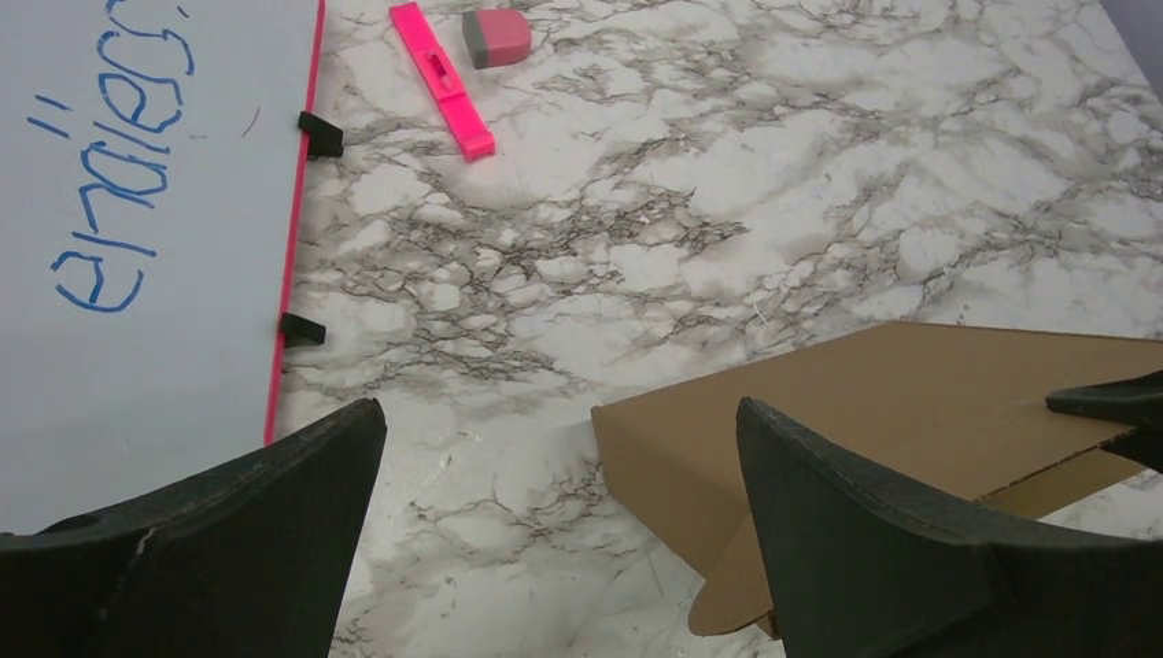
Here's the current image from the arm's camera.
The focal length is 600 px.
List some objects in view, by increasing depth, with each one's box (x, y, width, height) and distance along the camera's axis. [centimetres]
- whiteboard: [0, 0, 322, 533]; 32.7 cm
- pink plastic holder: [389, 3, 106, 159]; 46.3 cm
- pink and gray eraser: [462, 8, 70, 62]; 48.9 cm

